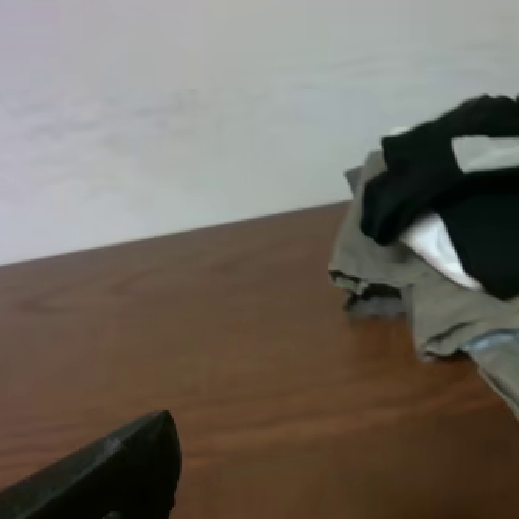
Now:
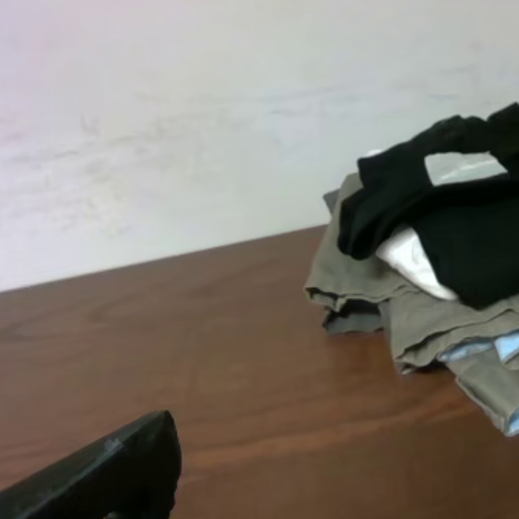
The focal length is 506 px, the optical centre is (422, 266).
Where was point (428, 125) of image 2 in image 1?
[454, 104]
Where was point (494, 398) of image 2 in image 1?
[517, 391]
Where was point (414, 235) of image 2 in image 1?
[440, 222]
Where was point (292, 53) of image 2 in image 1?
[315, 24]
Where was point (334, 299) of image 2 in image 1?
[356, 282]
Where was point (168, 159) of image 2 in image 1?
[188, 132]
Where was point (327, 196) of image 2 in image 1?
[348, 173]
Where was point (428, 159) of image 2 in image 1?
[455, 142]
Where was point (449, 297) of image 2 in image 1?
[475, 287]
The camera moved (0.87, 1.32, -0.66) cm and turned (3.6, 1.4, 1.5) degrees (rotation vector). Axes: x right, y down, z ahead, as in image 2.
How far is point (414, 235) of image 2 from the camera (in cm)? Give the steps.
In image 1: (440, 222)
Lens distortion: small
Corrected for the turn = (440, 222) rotated by (-3.6, -1.4, -1.5) degrees = (427, 254)
Parallax in y = 254 - 235 = 19 px
Pixels from centre = 254 - 266 = -12 px
Depth = (focal length * move down - pixels from centre * move ahead) / parallax = (506 * 1.32 - (-12) * (-0.66)) / 19 = (667.92 - 7.92) / 19 = 660 / 19 = 34.7 cm
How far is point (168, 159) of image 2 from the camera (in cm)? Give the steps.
In image 1: (188, 132)
Lens distortion: small
Corrected for the turn = (188, 132) rotated by (-3.6, -1.4, -1.5) degrees = (173, 170)
Parallax in y = 170 - 159 = 11 px
Pixels from centre = 170 - 266 = -96 px
Depth = (focal length * move down - pixels from centre * move ahead) / parallax = (506 * 1.32 - (-96) * (-0.66)) / 11 = (667.92 - 63.36) / 11 = 604.56 / 11 = 55.0 cm
